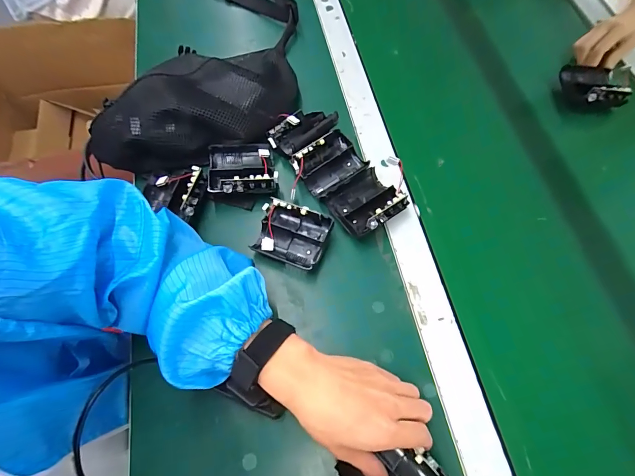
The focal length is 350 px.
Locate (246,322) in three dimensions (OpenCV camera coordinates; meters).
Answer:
(-0.058, 0.069, 0.293)

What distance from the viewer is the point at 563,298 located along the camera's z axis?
23.72 inches

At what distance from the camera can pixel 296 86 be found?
0.491 meters

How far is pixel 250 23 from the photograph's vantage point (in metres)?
0.614

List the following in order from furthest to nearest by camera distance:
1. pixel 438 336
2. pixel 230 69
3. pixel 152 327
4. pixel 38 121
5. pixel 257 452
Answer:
pixel 38 121
pixel 230 69
pixel 438 336
pixel 257 452
pixel 152 327

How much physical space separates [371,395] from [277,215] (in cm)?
22.3

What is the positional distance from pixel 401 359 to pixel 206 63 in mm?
428

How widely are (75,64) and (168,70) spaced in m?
0.844

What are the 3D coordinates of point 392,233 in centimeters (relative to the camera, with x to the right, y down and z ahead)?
(9.0, -0.6, 41.2)

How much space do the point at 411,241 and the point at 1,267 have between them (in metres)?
0.358

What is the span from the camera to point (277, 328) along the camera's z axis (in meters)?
0.313

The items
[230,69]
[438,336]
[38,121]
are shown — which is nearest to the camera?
[438,336]

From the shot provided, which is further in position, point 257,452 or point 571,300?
point 571,300

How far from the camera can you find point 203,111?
1.422 feet

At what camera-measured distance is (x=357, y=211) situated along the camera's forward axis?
41.0 centimetres

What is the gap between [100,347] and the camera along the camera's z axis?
0.332 meters

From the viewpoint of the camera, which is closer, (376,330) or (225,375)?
(225,375)

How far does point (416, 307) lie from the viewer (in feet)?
1.241

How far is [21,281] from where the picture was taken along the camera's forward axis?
23.2 cm

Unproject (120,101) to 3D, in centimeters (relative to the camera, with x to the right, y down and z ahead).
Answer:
(-23.4, -16.3, 42.6)

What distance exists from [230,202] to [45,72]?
3.274 feet

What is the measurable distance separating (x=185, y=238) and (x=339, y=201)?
179 millimetres

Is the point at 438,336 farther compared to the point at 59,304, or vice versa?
the point at 438,336
